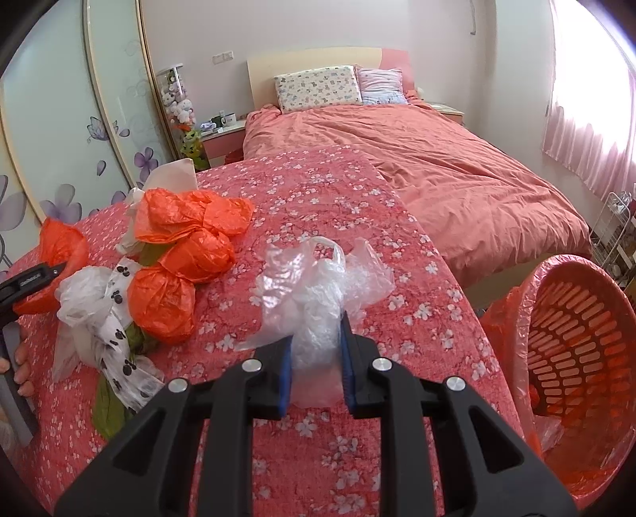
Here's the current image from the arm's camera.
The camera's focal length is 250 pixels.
> Of the point at x=175, y=345 and the floral bed seen at x=358, y=199, is the latter farther from the camera? Return JSON.
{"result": true}
> How long would a straight line from the point at x=248, y=201 to the floral bed seen at x=358, y=199 be? (Unit: mm) Return JSON.
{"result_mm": 112}
> Guess how far the point at x=310, y=416 is from the lens. (Unit: mm) Return JSON.
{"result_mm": 109}
> Camera distance of the point at x=509, y=298? (Unit: mm) Return JSON.
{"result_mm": 173}
